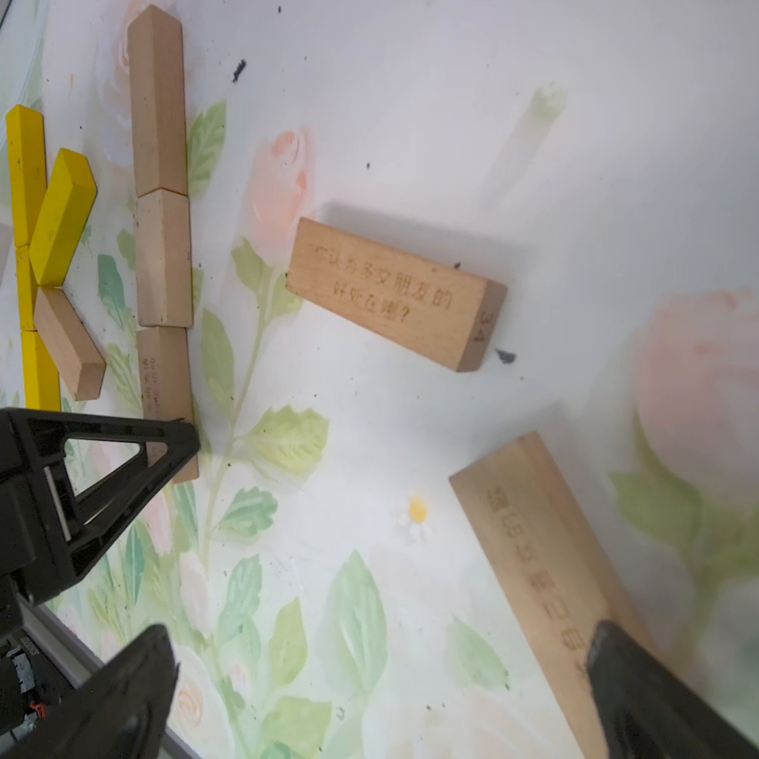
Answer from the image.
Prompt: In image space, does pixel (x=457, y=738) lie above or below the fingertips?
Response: In the picture, pixel (x=457, y=738) is below the fingertips.

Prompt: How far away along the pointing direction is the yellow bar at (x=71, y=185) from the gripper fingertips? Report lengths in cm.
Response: Approx. 22.6cm.

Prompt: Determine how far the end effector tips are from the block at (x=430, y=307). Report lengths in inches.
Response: 3.2in, roughly.

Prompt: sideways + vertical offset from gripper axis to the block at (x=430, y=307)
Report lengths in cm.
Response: The alignment correction needed for the block at (x=430, y=307) in the gripper frame is 1.4cm to the right and 5.5cm up.

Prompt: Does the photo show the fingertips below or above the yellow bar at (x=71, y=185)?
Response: The fingertips appear below the yellow bar at (x=71, y=185) in the photo.

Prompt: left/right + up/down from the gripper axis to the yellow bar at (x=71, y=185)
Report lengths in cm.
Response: It's 19.3cm to the left and 7.9cm up in the gripper's frame.

